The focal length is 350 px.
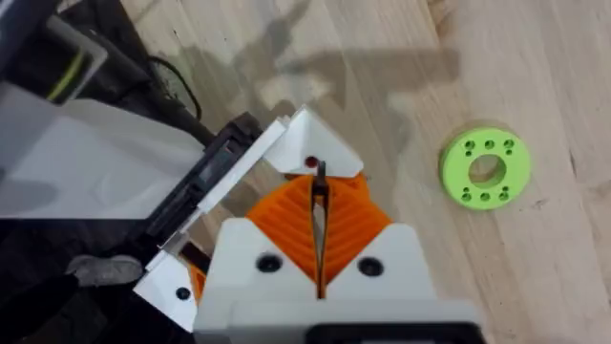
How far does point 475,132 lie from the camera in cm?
35.5

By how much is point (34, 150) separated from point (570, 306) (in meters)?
0.537

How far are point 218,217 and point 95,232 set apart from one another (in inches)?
54.58

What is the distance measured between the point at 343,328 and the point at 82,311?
6.557 ft

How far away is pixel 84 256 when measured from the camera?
4.898 ft

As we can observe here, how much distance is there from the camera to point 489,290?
1.388ft

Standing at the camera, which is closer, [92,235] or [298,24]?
[298,24]

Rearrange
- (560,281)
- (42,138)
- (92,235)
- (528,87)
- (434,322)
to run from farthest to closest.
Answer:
1. (92,235)
2. (560,281)
3. (528,87)
4. (42,138)
5. (434,322)

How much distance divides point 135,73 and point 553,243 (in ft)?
1.487

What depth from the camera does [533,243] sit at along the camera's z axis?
0.402 meters

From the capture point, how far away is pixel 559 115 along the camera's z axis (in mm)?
362

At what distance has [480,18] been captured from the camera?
0.343 metres

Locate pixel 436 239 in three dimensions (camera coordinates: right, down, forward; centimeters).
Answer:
(15.0, 8.5, 41.1)

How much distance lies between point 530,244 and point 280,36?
0.366 meters

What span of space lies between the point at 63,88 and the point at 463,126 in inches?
14.13

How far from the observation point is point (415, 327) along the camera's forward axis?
94mm

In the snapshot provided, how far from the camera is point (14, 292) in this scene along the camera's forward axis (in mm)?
1660

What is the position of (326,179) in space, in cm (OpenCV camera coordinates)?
(0.9, 0.7, 19.0)

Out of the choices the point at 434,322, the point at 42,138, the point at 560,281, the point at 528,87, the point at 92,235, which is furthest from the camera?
the point at 92,235

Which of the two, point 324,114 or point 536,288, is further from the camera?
point 536,288

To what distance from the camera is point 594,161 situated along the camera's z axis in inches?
14.64

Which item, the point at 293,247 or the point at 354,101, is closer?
the point at 293,247

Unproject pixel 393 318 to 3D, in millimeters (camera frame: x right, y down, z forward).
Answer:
(23, 42, 96)
